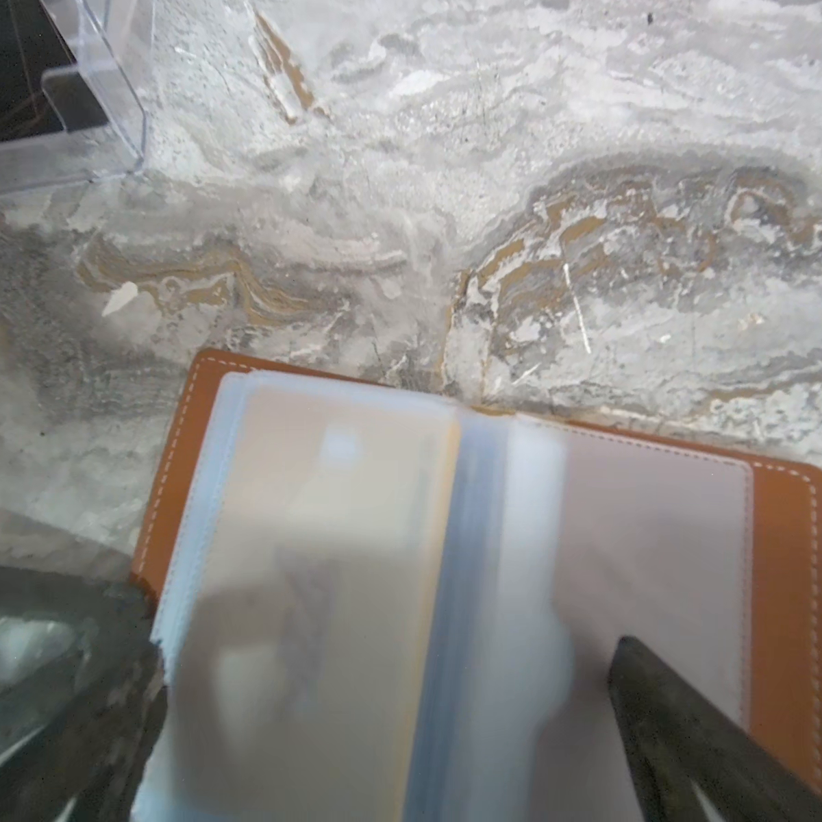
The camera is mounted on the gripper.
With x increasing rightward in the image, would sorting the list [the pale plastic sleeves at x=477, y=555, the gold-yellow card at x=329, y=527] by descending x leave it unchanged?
Yes.
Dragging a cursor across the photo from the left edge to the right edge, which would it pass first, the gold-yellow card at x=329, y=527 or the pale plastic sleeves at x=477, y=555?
The gold-yellow card.
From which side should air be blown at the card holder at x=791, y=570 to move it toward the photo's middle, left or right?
Right.
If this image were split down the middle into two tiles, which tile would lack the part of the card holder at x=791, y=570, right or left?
Left.
